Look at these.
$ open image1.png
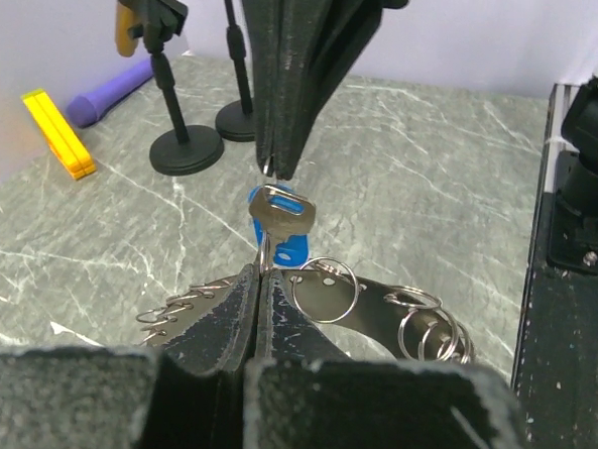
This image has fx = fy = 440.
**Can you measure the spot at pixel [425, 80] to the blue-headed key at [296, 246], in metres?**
Close to 0.684 m.

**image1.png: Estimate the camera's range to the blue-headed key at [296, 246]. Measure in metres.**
Approximately 0.175 m.

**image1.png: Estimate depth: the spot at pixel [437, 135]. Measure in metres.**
Roughly 0.627 m.

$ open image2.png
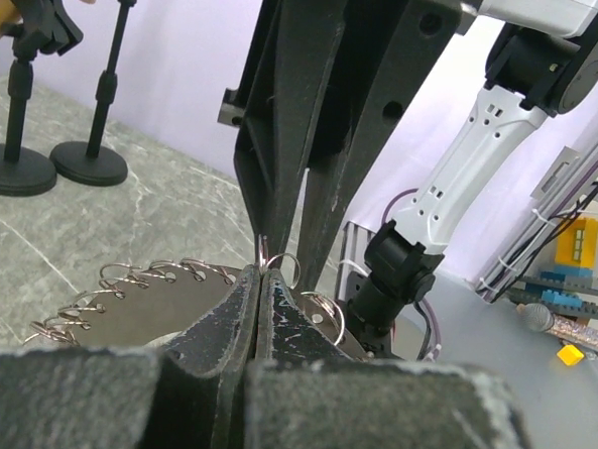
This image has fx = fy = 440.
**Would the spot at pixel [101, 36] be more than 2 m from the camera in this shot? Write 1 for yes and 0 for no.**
0

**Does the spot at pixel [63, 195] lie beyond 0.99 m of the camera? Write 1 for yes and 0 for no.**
0

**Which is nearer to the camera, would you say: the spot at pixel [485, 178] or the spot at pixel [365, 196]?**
The spot at pixel [485, 178] is closer to the camera.

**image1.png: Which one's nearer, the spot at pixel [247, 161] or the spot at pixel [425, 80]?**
The spot at pixel [247, 161], by the look of it.

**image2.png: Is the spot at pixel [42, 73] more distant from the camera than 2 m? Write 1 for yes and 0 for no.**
0

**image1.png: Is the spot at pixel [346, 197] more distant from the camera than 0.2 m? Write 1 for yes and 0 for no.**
1

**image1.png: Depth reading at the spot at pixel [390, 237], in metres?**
Estimated at 0.495 m.

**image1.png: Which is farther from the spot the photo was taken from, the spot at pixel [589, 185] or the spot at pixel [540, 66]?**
The spot at pixel [540, 66] is further away.

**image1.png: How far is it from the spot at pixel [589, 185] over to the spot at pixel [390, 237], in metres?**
Somewhere around 0.206 m.

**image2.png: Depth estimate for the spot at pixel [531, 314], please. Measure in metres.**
Around 0.818 m.

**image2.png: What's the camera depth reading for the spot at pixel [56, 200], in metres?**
It's about 0.549 m away.

